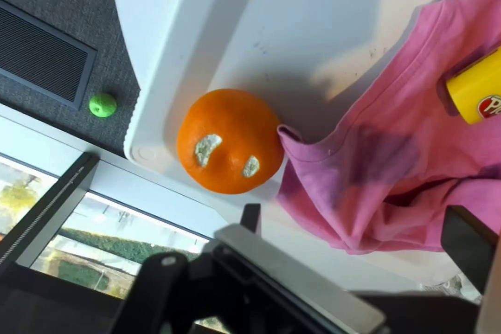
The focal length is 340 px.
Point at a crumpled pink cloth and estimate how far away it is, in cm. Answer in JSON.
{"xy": [408, 162], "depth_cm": 25.4}
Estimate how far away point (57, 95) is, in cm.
117.0
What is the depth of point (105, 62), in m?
1.115
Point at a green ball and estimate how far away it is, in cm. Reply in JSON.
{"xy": [102, 105], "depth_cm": 113.1}
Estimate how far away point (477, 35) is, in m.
0.229
